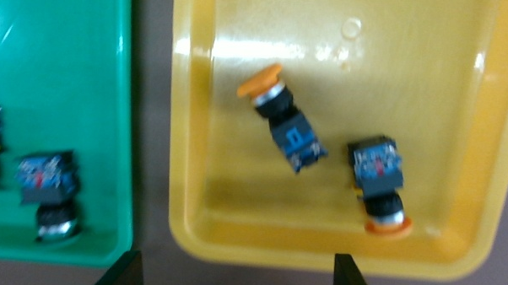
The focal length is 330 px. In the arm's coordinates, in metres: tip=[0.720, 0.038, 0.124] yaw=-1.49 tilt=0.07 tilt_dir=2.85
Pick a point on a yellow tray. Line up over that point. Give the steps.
Yellow tray: pixel (398, 36)
Spot straight below the gripper: (252, 185)
Offset right in the image: about 0.116 m
Offset up in the image: about 0.124 m
Image right, in the arm's axes = (cos(yaw), sin(yaw)) = (cos(-1.49), sin(-1.49)) = (0.081, -0.997)
Image up, in the arm's axes = (-sin(yaw), cos(yaw)) = (0.997, 0.081)
Move = offset right * image right + offset up * image up = 0.116 * (0.081, -0.997) + 0.124 * (0.997, 0.081) = (0.133, -0.106) m
Goal = tip + move = (0.720, 0.038) + (0.133, -0.106) = (0.853, -0.068) m
Distance to move = sqrt(0.133^2 + (-0.106)^2) = 0.170 m
Lined up to begin with (within 0.02 m)? 0.170 >= 0.02, so no
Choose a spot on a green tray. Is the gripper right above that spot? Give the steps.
Green tray: pixel (61, 11)
Spot straight below the gripper: (252, 185)
Offset right in the image: about -0.151 m
Offset up in the image: about 0.147 m
Image right, in the arm's axes = (cos(yaw), sin(yaw)) = (cos(-1.49), sin(-1.49)) = (0.081, -0.997)
Image up, in the arm's axes = (-sin(yaw), cos(yaw)) = (0.997, 0.081)
Move = offset right * image right + offset up * image up = -0.151 * (0.081, -0.997) + 0.147 * (0.997, 0.081) = (0.134, 0.162) m
Goal = tip + move = (0.720, 0.038) + (0.134, 0.162) = (0.854, 0.200) m
Distance to move = sqrt(0.134^2 + 0.162^2) = 0.210 m
Lined up (within 0.02 m)? 0.210 >= 0.02, so no
